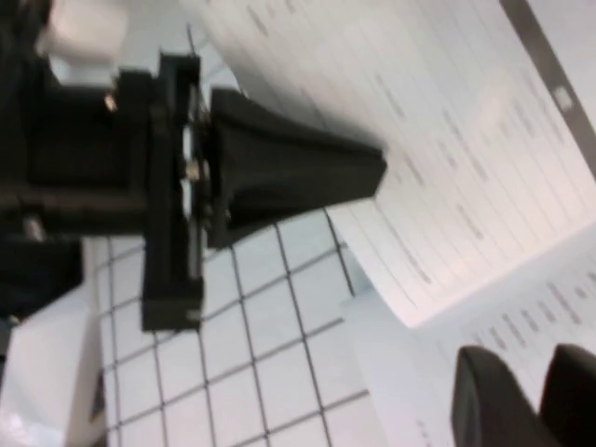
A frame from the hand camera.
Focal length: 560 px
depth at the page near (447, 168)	10.1 in
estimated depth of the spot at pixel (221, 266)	17.0 in
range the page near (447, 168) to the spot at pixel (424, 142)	0.7 in
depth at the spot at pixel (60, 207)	7.7 in
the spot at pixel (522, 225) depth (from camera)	10.5 in
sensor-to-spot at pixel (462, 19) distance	9.0 in
